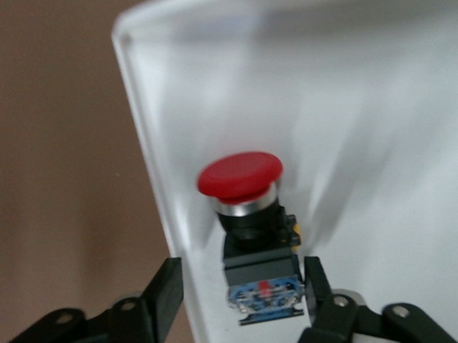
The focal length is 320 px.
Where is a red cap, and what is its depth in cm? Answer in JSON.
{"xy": [240, 178], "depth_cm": 17.6}
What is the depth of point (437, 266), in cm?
21.7
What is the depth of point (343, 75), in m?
0.195
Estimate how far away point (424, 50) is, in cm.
18.7
